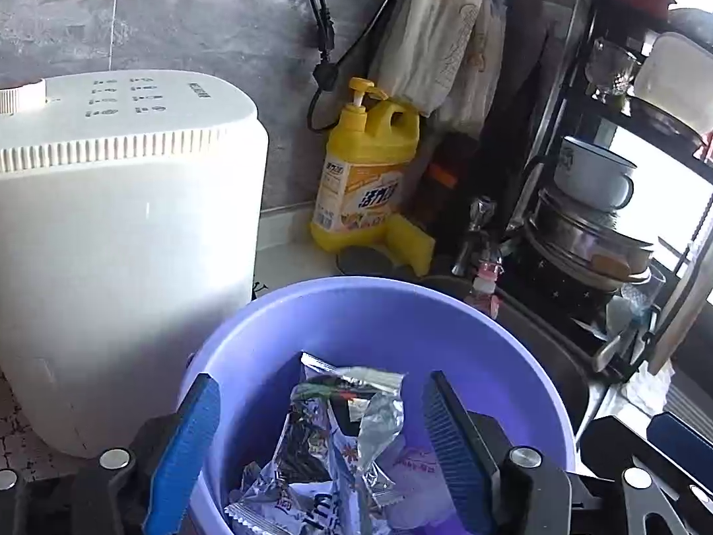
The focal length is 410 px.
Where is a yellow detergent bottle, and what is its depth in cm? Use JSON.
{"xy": [372, 144], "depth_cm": 49.0}
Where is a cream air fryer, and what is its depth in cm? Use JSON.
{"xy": [104, 198], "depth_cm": 15.8}
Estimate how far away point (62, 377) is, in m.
0.202
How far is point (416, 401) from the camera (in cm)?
27.2
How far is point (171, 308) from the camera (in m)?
0.214
